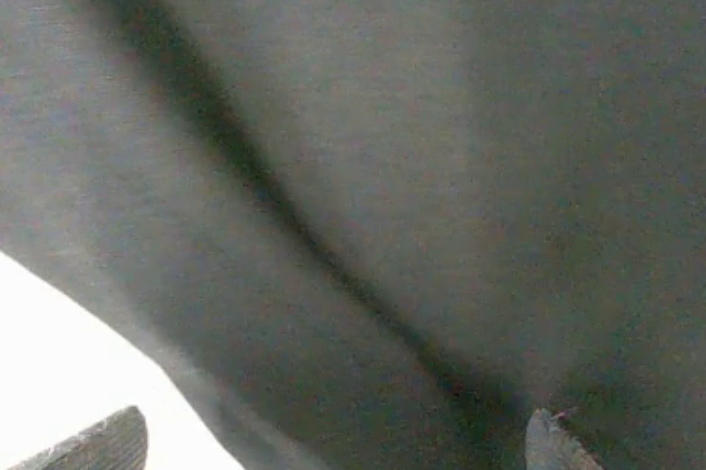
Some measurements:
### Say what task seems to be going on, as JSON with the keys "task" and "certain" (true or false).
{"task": "handling a piece of cloth with the gripper, perhaps to grasp or fold it", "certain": false}

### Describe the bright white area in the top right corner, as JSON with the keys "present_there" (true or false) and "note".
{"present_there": false, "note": "The bright white area is in the lower left, not the top right, which is dark grey."}

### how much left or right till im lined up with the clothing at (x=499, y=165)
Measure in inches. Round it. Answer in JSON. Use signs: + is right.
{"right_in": 1}

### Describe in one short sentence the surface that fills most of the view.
Most of the view is filled by dark grey, creased fabric.

